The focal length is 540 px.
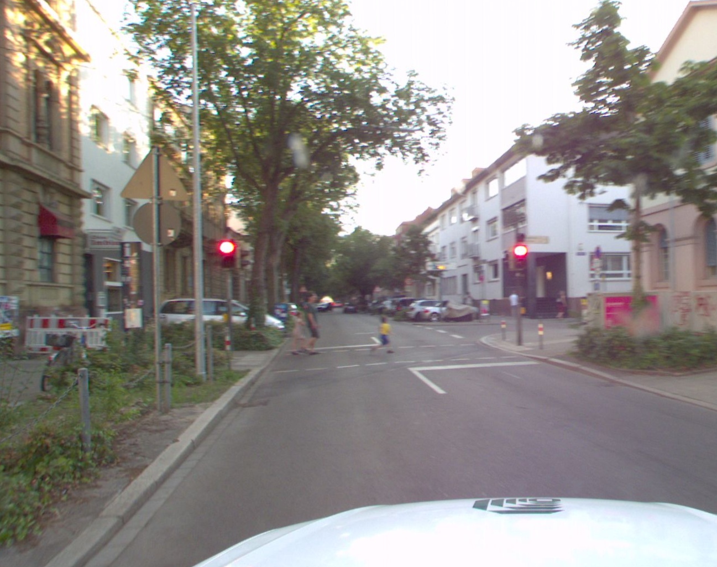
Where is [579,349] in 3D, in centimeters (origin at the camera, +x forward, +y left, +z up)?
(1277, -563, -166)

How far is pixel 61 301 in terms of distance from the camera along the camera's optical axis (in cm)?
2032

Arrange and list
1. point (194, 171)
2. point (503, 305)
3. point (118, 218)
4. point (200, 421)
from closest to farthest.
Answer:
point (200, 421), point (194, 171), point (118, 218), point (503, 305)

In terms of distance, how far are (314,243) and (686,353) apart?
37316mm

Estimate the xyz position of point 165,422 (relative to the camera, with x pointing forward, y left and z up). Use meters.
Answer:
(7.61, 2.23, -1.72)

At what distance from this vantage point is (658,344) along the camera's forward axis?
31.5 ft

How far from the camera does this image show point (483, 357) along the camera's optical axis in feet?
45.3

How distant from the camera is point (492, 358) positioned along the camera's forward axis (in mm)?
13472

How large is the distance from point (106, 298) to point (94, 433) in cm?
2000

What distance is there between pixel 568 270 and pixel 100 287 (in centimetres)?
2322

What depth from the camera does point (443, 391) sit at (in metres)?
9.11

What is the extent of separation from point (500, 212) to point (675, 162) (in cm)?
2855

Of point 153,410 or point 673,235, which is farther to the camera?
point 673,235

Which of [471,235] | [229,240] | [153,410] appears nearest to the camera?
[153,410]

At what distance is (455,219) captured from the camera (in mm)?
50514

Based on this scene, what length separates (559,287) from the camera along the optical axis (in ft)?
106

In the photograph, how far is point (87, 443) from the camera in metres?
5.58

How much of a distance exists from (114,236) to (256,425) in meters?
17.0

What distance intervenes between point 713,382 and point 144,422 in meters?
8.41

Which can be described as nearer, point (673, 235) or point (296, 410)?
point (296, 410)

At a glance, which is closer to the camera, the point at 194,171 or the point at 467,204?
the point at 194,171

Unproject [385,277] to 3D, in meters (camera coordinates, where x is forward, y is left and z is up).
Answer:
(61.75, -3.60, 0.66)

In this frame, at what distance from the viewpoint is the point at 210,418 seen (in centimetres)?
778
